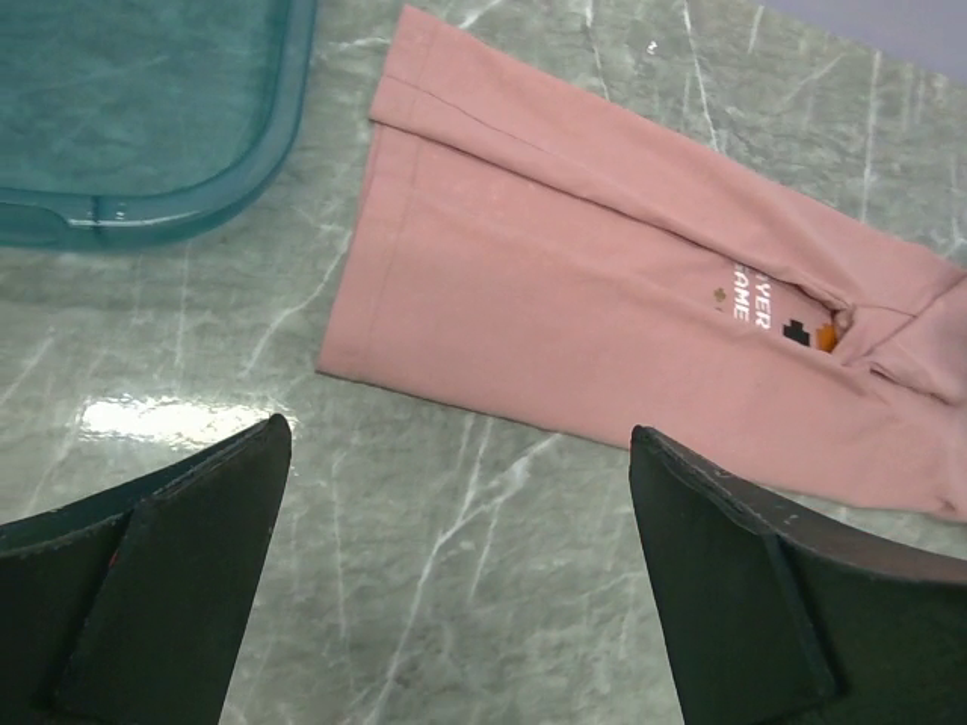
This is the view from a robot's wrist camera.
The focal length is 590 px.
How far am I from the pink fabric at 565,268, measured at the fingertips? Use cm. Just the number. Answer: 27.8
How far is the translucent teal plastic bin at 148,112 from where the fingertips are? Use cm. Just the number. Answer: 31.1
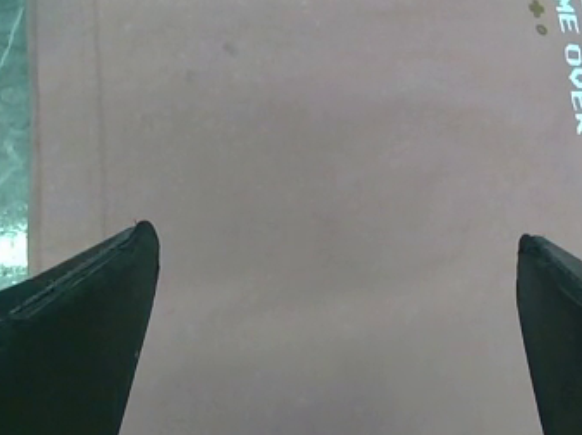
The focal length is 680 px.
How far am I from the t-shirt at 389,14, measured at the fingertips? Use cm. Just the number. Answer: 24.2
